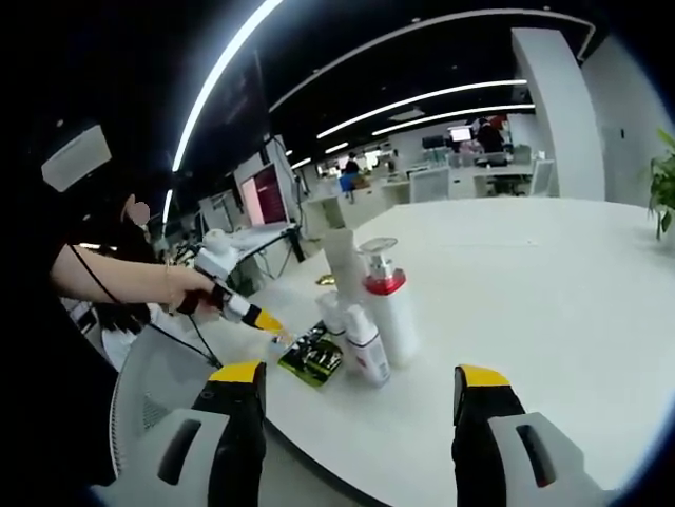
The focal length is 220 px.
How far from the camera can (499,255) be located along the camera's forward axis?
17.27 inches

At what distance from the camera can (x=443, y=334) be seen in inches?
11.70

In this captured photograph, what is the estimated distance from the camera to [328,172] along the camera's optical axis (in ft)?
17.899

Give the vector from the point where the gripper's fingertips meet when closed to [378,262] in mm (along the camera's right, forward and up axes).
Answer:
(18, 102, 54)

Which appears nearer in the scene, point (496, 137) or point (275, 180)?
point (275, 180)

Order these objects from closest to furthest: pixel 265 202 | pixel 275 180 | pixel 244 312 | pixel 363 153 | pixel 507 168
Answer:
pixel 244 312 < pixel 275 180 < pixel 265 202 < pixel 507 168 < pixel 363 153

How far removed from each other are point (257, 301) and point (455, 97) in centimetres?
607.7

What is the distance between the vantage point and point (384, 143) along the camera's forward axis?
16.955 feet

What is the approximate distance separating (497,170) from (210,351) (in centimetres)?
307.0

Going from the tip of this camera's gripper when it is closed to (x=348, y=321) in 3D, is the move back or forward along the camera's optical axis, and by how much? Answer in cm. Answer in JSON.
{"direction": "forward", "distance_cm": 9.2}

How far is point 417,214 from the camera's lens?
3.145 feet

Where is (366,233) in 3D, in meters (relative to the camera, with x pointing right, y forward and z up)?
(0.067, 0.897, 0.111)

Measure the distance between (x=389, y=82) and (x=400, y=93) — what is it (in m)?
0.588

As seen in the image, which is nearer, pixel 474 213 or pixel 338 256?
pixel 338 256

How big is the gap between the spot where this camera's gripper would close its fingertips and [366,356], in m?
0.107

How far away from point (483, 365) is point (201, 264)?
0.434 m

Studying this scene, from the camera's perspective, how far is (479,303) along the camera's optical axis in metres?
0.327

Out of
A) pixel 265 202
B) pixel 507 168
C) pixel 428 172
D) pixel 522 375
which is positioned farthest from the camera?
pixel 507 168

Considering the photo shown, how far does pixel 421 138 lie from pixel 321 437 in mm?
6069

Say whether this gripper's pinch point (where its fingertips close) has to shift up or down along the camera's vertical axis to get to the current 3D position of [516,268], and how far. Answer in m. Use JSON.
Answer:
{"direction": "up", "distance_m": 0.040}

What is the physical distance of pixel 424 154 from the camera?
4908 mm

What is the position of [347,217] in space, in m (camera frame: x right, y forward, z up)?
(-0.038, 3.350, 0.677)

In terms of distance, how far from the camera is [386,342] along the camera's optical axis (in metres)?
0.250

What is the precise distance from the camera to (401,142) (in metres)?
5.084

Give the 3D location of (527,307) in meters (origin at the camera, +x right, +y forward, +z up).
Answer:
(0.288, 0.268, -0.075)

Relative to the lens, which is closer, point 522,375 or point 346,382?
point 522,375

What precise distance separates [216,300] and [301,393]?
0.189 meters
